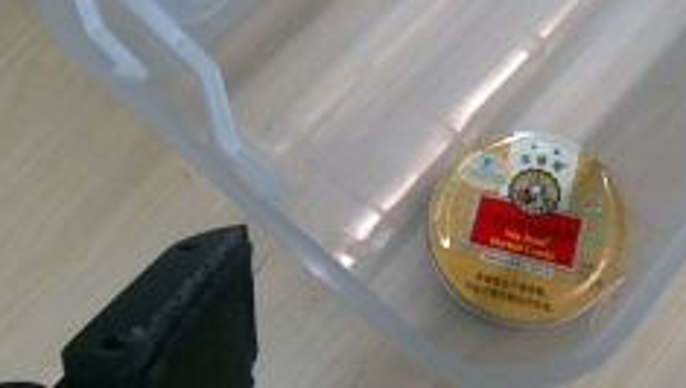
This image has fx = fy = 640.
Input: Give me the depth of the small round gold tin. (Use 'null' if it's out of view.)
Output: Around 21.4 centimetres.
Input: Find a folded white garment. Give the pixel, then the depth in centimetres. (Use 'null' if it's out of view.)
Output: null
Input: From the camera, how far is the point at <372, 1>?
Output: Around 29.2 centimetres.
